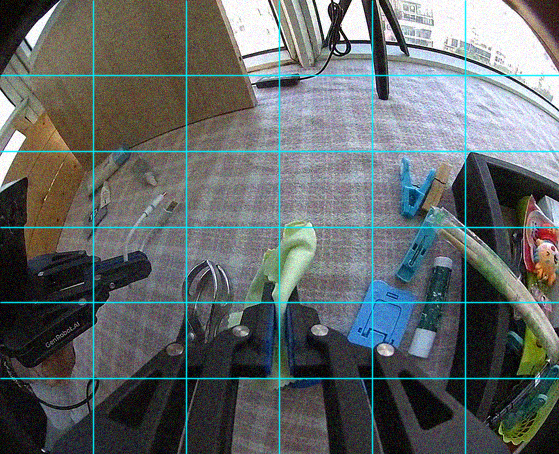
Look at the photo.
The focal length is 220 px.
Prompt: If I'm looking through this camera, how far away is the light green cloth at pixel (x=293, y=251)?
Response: The camera is 4.6 inches from the light green cloth at pixel (x=293, y=251).

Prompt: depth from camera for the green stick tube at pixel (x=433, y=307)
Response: Looks like 4.2 inches.

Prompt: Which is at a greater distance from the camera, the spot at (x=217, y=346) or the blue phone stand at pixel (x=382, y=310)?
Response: Looks like the blue phone stand at pixel (x=382, y=310).

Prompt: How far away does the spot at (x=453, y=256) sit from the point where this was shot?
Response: Looks like 4.9 inches.

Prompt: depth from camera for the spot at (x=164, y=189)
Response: Looks like 9.3 inches.

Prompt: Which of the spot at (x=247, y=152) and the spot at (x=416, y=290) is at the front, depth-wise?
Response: The spot at (x=416, y=290), I think.

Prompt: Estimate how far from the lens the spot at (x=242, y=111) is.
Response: That's 10.2 inches.

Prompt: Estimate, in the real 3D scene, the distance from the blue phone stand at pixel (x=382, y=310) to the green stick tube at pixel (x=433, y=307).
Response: Looks like 1.4 inches.

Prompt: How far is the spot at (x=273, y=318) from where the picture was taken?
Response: Maybe 3.5 inches.

